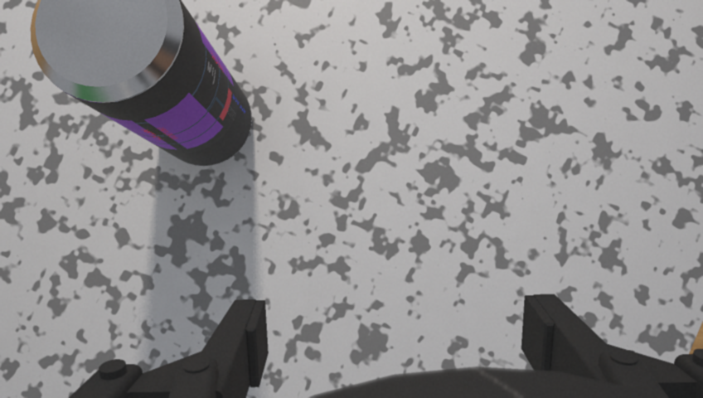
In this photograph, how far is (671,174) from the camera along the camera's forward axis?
31.7 centimetres

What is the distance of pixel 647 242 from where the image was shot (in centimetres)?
31.3

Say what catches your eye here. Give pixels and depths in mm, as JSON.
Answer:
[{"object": "can", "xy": [144, 73], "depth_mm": 189}]

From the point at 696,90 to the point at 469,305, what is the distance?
0.179m

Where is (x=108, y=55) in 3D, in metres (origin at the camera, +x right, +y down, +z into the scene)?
(-0.082, -0.048, 0.189)

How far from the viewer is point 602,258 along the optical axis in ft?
1.024

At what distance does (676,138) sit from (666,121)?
0.011 m

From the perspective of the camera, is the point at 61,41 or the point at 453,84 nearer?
the point at 61,41

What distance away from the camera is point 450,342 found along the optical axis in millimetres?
308

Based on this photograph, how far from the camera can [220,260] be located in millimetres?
315

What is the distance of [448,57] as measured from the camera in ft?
1.071

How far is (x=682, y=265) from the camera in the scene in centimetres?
31.1

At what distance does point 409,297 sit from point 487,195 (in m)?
0.072

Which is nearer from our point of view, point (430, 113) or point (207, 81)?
point (207, 81)

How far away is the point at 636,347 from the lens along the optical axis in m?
0.306

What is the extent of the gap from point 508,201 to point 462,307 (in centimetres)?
6.5

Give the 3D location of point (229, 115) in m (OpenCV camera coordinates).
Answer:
(-0.059, -0.040, 0.272)

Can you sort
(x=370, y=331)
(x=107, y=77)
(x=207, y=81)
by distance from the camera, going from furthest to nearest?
1. (x=370, y=331)
2. (x=207, y=81)
3. (x=107, y=77)
